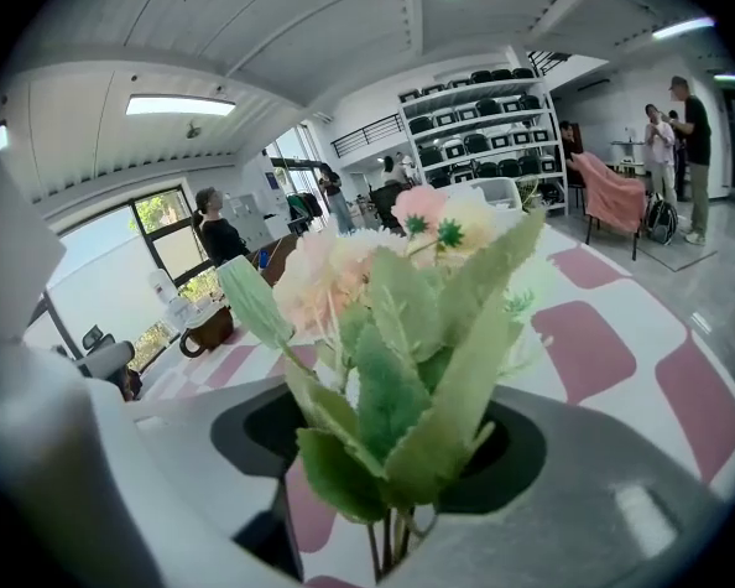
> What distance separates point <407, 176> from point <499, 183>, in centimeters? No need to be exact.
Approximately 349 centimeters.
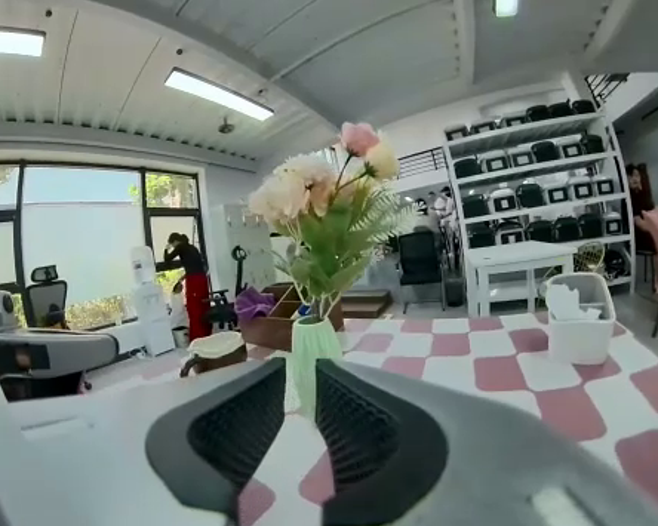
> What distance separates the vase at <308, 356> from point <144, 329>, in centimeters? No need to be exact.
Approximately 294 centimeters.
